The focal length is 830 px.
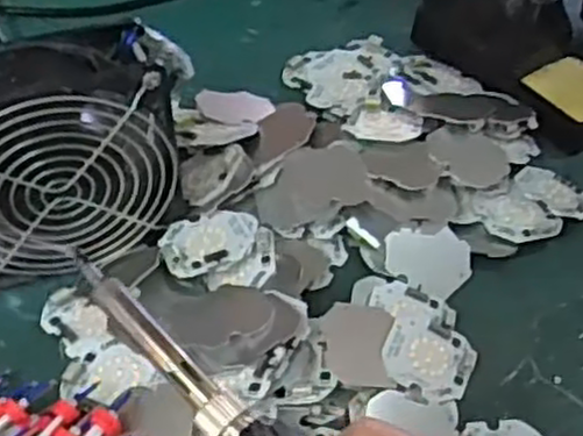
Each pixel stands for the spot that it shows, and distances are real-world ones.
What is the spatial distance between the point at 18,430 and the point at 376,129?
0.853ft

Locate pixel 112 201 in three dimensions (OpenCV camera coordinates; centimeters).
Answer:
(-9.0, -0.8, 43.4)

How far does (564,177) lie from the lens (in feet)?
1.674

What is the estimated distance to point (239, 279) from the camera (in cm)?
44.4

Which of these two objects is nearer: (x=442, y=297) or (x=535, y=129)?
(x=442, y=297)

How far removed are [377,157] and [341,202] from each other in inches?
1.48

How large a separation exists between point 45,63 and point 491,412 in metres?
0.267

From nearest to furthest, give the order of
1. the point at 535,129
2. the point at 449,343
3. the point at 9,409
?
the point at 9,409 → the point at 449,343 → the point at 535,129

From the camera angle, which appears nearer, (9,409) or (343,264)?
(9,409)

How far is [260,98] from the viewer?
1.824ft

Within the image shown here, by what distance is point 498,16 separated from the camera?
1.793ft

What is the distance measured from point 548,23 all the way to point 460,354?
24.9 centimetres

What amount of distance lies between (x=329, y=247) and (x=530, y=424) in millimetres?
148

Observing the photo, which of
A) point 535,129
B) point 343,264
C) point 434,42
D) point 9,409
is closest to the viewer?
point 9,409

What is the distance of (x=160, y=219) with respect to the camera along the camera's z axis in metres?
0.452

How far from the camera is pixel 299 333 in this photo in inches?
15.87

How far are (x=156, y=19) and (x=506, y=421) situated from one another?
1.236ft

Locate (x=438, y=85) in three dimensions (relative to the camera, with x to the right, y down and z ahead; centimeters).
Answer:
(9.6, -8.6, 54.4)

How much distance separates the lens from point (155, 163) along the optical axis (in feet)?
1.415

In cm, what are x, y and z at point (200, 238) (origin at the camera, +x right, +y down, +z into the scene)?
(-4.8, 1.2, 45.3)

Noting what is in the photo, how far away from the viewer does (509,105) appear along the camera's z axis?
1.749 feet

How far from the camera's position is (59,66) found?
392mm

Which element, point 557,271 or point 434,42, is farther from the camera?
point 434,42
